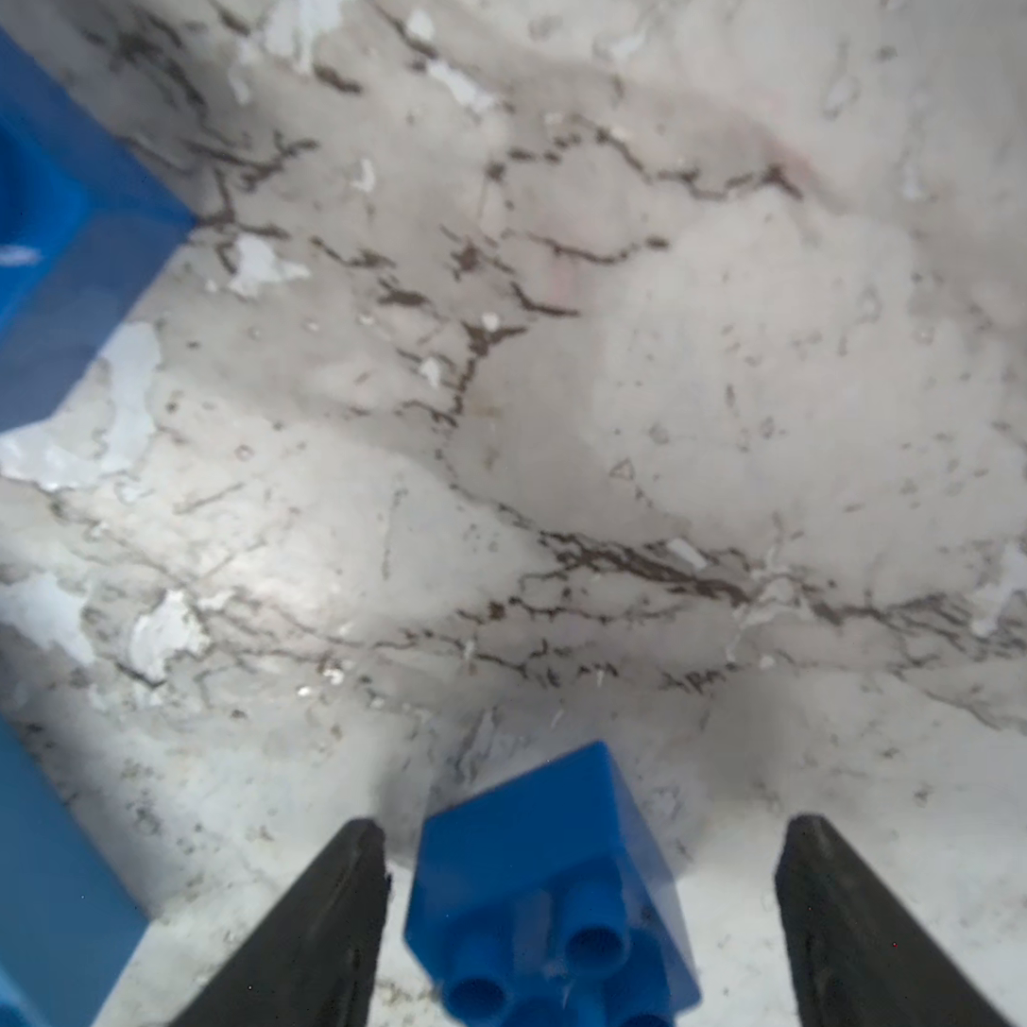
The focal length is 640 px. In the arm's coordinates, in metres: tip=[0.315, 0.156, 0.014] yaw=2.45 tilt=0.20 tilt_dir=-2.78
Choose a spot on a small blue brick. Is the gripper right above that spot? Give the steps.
Small blue brick: pixel (547, 937)
Where the gripper would land: (572, 862)
Offset right in the image ≈ -0.005 m
Offset up in the image ≈ 0.005 m, ignoring height (the point only appears below the landing spot because of the viewpoint)
Image right, in the arm's axes = (cos(yaw), sin(yaw)) = (cos(2.45), sin(2.45)) = (-0.770, 0.638)
Image up, in the arm's axes = (-sin(yaw), cos(yaw)) = (-0.638, -0.770)
Move = offset right · image right + offset up · image up = -0.005 · (-0.770, 0.638) + 0.005 · (-0.638, -0.770) = (0.001, -0.007) m
Target = tip + move = (0.315, 0.156) + (0.001, -0.007) = (0.316, 0.149) m
Length of the move = √(0.001² + (-0.007)²) = 0.007 m
Lined up (within 0.02 m)? 0.007 < 0.02, so yes
